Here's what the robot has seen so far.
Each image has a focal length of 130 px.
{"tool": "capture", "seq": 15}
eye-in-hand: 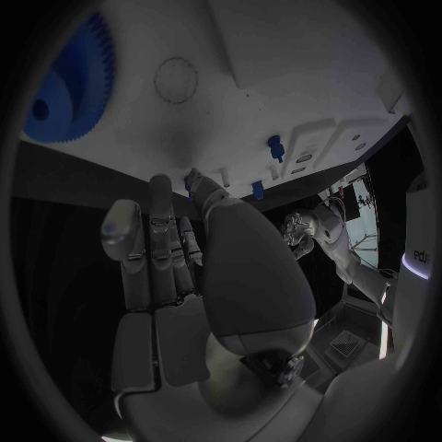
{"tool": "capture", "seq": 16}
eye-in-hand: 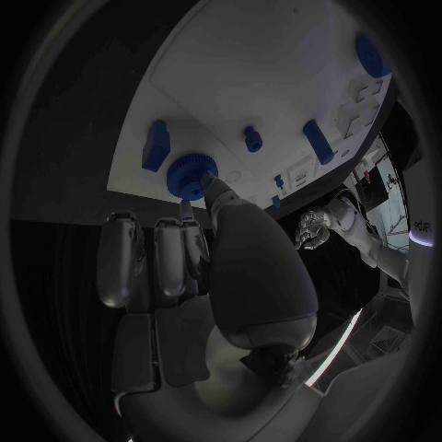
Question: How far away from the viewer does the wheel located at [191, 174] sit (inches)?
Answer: 5.1 inches

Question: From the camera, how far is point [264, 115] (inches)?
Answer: 3.3 inches

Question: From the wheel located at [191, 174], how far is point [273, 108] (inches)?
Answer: 3.7 inches

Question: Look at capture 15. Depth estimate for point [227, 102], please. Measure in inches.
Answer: 2.6 inches

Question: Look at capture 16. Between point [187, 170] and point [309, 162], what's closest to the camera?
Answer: Point [187, 170]

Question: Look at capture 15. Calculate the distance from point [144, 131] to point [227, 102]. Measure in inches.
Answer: 2.3 inches

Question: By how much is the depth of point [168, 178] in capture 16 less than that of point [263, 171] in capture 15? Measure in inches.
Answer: 2.2 inches

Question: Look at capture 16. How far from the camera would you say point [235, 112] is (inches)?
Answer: 3.1 inches

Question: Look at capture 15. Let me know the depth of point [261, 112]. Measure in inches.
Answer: 3.1 inches

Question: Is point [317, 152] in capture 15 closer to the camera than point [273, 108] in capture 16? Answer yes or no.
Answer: No

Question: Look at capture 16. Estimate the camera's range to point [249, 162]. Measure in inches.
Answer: 5.2 inches

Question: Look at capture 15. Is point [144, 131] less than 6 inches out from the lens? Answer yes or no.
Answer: Yes

